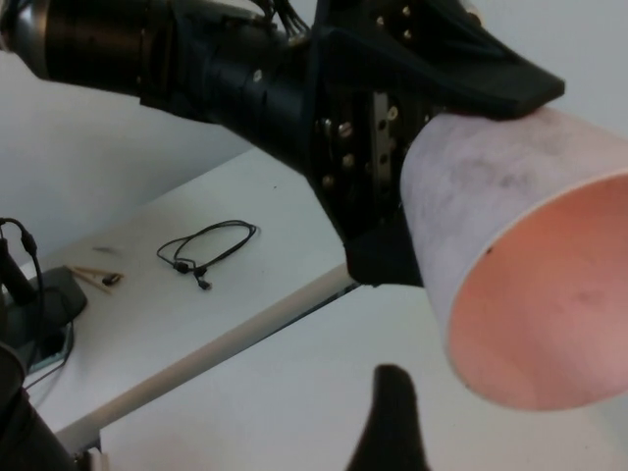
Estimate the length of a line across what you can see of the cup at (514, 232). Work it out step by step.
Actual span ~ 7.9 cm
Opposite edges: (514, 121), (514, 407)
Span in the image = 407 - 121 = 286 px
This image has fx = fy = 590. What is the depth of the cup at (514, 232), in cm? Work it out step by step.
Distance from the camera = focal length * actual span / span in the image = 590 * 7.9 / 286 = 16.3 cm
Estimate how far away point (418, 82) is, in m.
0.174
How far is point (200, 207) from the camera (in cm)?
98.9
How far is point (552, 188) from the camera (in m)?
0.128
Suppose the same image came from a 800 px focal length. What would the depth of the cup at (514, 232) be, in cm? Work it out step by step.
Distance from the camera = focal length * actual span / span in the image = 800 * 7.9 / 286 = 22.1 cm
